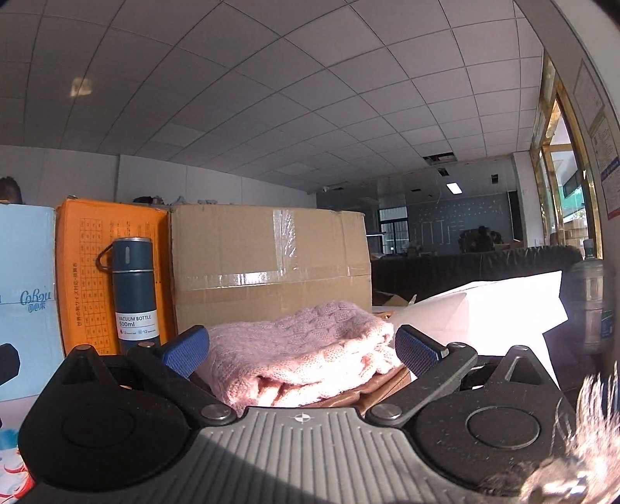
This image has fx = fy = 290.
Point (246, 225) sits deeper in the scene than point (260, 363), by 0.29m.
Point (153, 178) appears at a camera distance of 3.87m.
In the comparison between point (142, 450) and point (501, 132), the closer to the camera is point (142, 450).
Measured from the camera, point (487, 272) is 1.34m away.
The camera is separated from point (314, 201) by 6.55m.
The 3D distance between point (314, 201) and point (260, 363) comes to 6.49m.
